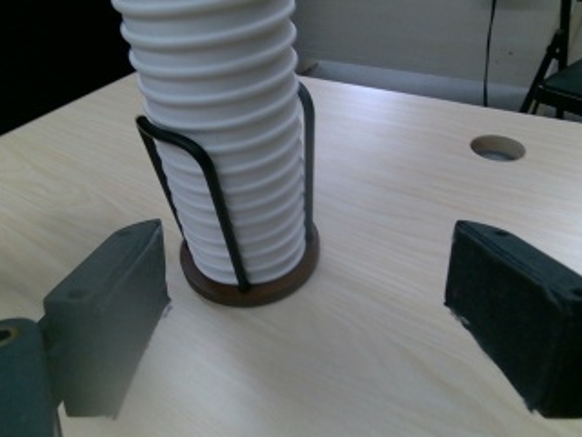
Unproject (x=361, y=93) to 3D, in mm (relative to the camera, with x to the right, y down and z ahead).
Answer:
(89, -160, 511)

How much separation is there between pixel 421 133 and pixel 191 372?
0.329 meters

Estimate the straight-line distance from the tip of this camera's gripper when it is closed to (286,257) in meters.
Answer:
0.155

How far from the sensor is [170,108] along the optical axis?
0.192 meters

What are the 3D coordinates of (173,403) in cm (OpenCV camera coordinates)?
(-6.7, 10.5, 22.2)

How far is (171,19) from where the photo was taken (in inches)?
6.37

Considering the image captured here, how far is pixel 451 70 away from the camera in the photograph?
151.2 cm

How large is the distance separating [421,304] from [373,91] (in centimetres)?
33.5

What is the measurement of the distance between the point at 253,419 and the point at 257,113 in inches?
6.36

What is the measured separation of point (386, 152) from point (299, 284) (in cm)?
19.3

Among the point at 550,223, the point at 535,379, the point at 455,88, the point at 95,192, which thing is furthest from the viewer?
the point at 455,88

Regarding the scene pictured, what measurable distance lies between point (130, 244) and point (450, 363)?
20.9 centimetres

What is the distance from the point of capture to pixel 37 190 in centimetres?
39.8

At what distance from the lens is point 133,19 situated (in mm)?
170

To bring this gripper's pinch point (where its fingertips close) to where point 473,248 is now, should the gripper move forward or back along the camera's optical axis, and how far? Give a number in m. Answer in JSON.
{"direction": "back", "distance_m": 0.026}

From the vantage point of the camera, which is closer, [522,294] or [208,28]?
[522,294]

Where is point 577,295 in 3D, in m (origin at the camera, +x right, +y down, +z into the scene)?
(0.047, 0.013, 0.067)

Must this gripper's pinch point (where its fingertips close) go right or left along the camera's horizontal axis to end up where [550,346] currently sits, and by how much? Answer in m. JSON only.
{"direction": "right", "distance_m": 0.040}

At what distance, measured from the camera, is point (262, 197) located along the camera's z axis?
0.227m

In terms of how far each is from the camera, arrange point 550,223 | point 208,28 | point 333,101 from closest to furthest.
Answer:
point 208,28, point 550,223, point 333,101

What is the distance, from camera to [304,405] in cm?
21.8

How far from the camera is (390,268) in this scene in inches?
11.33

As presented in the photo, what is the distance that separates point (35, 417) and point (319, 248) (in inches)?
10.06

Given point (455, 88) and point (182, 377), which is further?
point (455, 88)

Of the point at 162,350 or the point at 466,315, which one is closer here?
the point at 466,315

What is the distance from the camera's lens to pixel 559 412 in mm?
72

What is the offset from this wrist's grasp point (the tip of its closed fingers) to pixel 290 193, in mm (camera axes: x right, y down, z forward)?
(-4, -21, 127)
